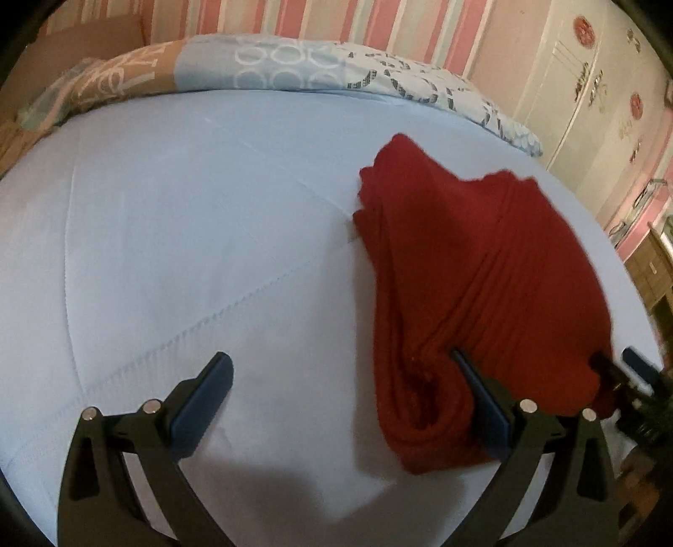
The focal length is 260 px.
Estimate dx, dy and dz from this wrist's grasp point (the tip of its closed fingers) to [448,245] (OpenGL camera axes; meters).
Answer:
(0.061, 0.052, 0.000)

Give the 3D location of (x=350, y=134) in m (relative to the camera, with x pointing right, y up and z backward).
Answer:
(0.021, 0.227, -0.371)

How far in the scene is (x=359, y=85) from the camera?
551mm

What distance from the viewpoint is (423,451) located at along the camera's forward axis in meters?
0.080

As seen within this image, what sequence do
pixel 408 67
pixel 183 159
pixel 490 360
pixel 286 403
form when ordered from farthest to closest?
pixel 408 67 → pixel 183 159 → pixel 286 403 → pixel 490 360

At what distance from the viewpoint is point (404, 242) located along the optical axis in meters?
0.144

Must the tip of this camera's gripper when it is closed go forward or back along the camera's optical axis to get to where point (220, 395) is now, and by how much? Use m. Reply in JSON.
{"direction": "back", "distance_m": 0.038}

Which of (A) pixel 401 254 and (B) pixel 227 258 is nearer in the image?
(A) pixel 401 254

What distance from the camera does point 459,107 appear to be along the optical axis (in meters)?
0.603

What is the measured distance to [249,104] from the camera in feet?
1.410

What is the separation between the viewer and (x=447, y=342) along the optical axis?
103 millimetres

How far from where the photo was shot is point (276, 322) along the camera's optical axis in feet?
0.496

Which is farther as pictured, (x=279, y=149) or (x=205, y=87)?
(x=205, y=87)

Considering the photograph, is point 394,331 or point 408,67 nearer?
point 394,331

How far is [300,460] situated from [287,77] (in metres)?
0.750

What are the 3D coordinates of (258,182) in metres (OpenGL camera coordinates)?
(-0.079, 0.095, -0.242)

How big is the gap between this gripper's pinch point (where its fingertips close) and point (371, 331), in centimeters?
3.7

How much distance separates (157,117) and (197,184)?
1.179 feet

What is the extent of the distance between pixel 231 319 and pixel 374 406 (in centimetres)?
9.7

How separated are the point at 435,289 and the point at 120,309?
0.194m

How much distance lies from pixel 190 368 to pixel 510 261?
0.621 ft

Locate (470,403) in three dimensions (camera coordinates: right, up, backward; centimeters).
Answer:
(5.0, -4.8, -8.0)

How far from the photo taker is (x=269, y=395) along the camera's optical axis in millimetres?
123

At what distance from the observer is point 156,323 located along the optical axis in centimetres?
13.1

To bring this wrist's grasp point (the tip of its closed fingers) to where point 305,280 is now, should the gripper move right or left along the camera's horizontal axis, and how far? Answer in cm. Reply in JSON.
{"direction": "left", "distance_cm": 2.1}

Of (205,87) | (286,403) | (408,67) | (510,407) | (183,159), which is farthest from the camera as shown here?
(408,67)

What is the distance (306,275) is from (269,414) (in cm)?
9.6
